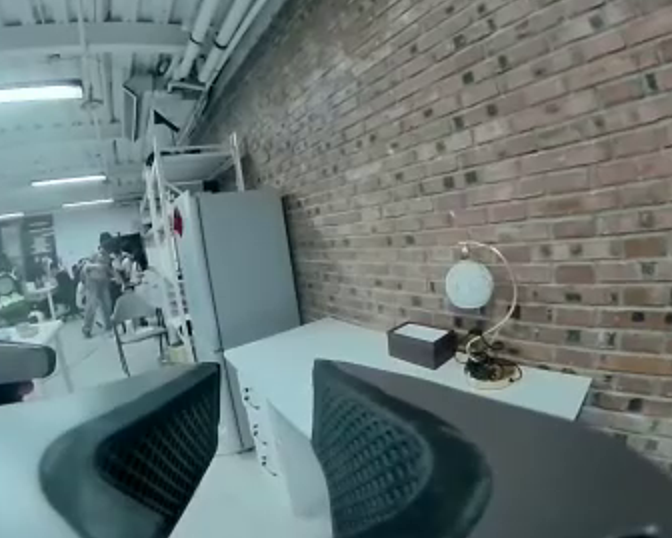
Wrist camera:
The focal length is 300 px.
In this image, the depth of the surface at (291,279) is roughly 1.75 meters.
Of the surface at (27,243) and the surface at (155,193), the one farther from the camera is the surface at (27,243).
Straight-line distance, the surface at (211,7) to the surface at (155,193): 1.40 meters.
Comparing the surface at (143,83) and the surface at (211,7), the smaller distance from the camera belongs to the surface at (211,7).
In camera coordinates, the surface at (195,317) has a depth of 1.66 meters.
